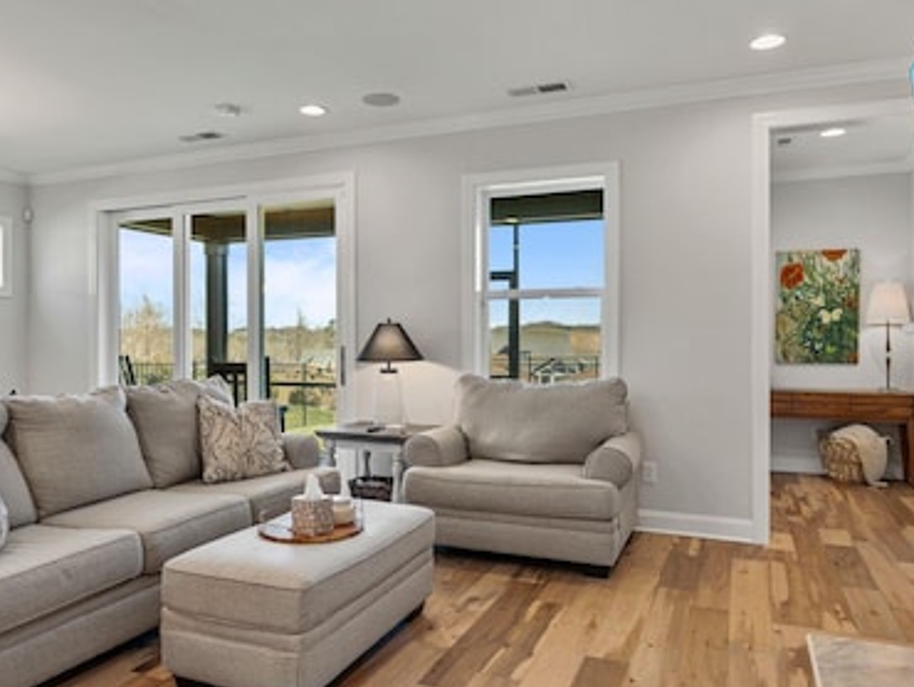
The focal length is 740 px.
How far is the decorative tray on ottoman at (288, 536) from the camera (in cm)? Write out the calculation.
Edge pixels: (257, 526), (365, 529)
Real size ≈ 38.5 cm
Size in pixels = sqrt((365 - 257)^2 + (529 - 526)^2) = 108 px
Distance = focal length * real size / size in pixels = 740 * 38.5 / 108 = 263.8 cm
